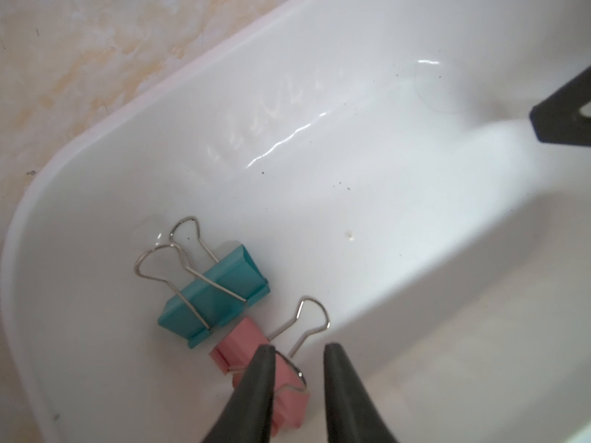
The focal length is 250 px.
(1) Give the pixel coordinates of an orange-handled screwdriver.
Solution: There isn't an orange-handled screwdriver in this view.
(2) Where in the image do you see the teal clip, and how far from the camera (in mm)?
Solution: (218, 295), 133 mm
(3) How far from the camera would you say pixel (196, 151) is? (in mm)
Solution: 127 mm.
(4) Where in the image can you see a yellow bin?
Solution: No yellow bin in view, so I can't say.
